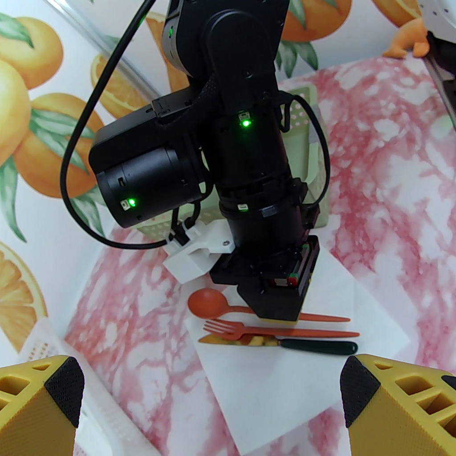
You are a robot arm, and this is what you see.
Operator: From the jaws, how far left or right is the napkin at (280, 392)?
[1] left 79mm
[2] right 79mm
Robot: 2
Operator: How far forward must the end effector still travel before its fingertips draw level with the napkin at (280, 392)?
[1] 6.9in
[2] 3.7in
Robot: 2
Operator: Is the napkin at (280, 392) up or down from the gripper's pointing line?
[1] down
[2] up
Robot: 1
